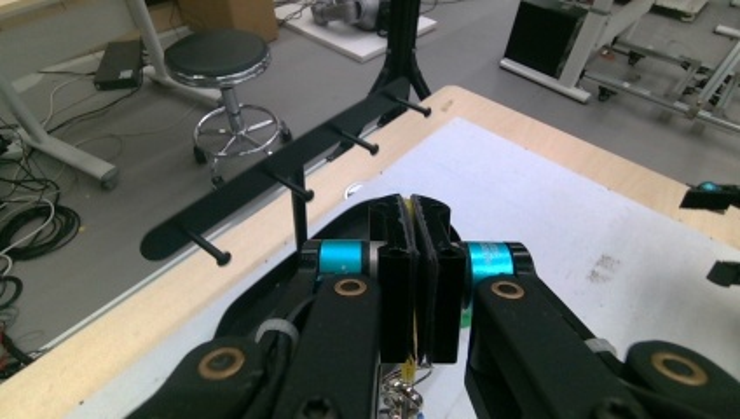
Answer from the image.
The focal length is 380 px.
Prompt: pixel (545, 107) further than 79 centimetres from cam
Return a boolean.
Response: true

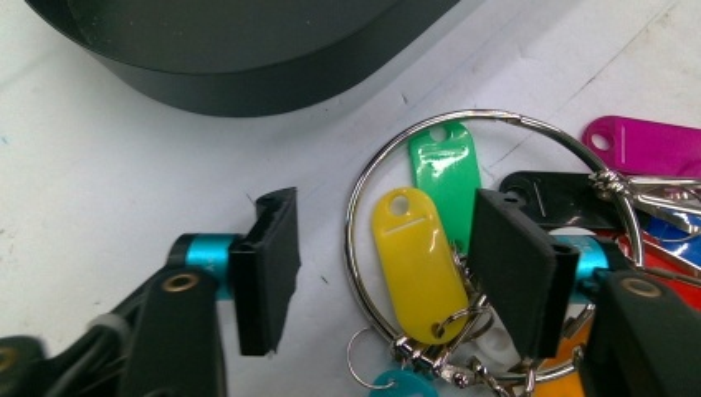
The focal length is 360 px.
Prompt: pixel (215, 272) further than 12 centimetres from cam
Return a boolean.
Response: false

